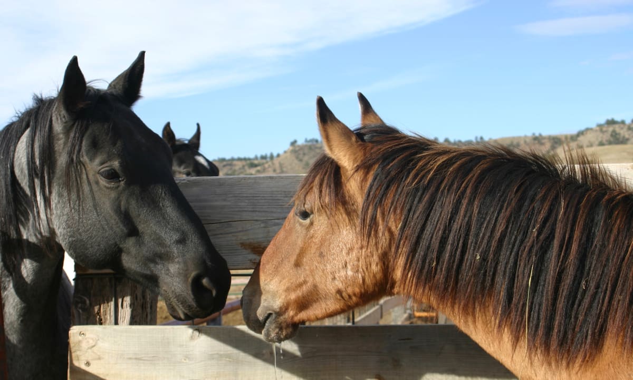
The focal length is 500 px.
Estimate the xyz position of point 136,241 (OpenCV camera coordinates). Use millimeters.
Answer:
(-953, 273, 2635)

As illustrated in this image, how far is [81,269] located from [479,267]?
2.33 meters

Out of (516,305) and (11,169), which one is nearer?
(516,305)

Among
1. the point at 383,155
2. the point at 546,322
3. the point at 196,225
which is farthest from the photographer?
the point at 196,225

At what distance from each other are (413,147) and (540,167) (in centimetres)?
55

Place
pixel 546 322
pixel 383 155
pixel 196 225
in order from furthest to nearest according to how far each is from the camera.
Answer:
pixel 196 225
pixel 383 155
pixel 546 322

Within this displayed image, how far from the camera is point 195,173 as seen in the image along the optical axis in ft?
26.5

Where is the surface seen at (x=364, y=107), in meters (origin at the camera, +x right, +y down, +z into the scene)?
(0.27, -0.47, 2.84)

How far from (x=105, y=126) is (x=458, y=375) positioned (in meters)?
2.28

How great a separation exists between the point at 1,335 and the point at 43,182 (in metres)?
0.82

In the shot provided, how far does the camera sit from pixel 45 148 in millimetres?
2705

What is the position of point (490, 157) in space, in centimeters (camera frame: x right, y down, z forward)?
(76, -14, 217)

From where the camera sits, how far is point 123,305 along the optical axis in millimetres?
3006

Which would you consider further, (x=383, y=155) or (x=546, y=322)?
(x=383, y=155)

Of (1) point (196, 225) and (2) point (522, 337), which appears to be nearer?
(2) point (522, 337)

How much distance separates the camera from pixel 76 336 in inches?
106

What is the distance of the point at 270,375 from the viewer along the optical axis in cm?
259

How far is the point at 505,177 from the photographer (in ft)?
6.74

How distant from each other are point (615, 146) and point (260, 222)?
5426 cm

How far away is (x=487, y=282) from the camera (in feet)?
6.56

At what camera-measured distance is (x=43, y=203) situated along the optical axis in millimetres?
2732

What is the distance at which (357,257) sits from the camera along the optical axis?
224 cm

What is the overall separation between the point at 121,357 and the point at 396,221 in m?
1.66
